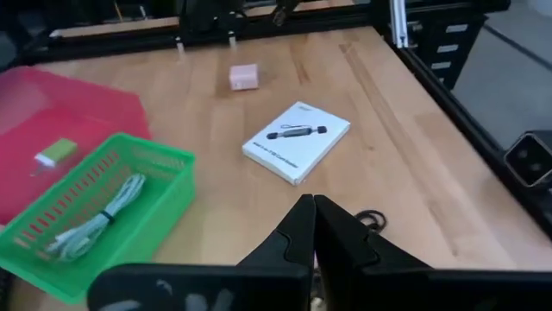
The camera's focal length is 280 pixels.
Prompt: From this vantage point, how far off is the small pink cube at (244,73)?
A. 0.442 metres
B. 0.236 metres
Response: A

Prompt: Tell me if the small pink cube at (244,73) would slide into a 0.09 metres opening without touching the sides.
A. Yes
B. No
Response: A

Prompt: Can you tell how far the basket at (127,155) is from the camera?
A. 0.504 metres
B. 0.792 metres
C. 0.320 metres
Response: C

